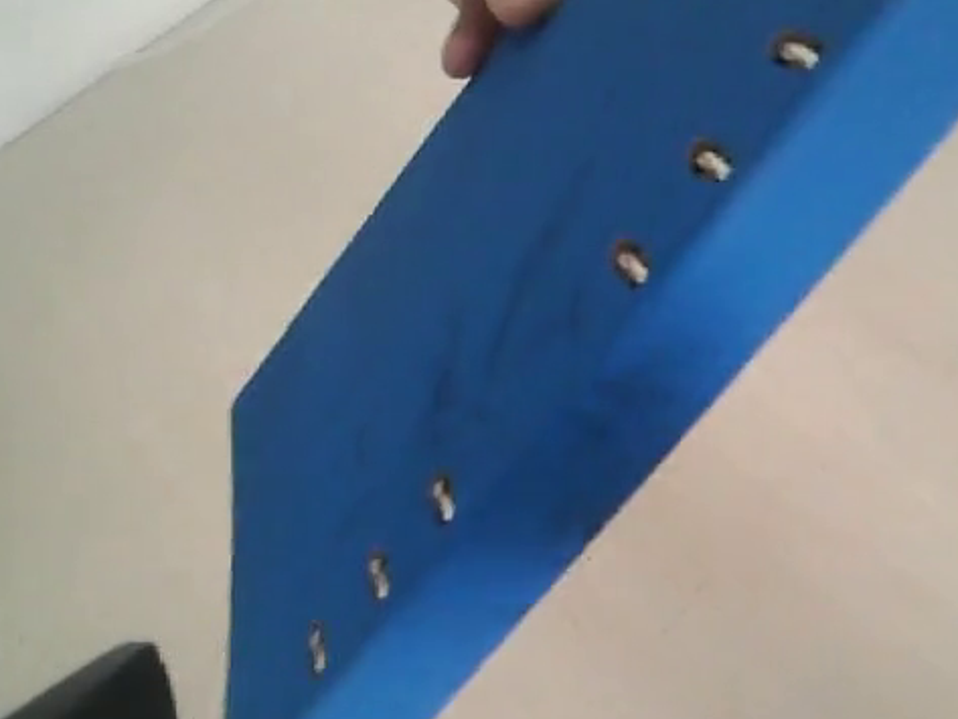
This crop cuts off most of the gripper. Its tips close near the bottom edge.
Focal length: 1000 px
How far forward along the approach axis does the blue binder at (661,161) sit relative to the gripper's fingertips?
~4.8 cm
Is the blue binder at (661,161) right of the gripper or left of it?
right
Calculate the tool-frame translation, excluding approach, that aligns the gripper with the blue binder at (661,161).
1.1 cm to the right, 6.0 cm up
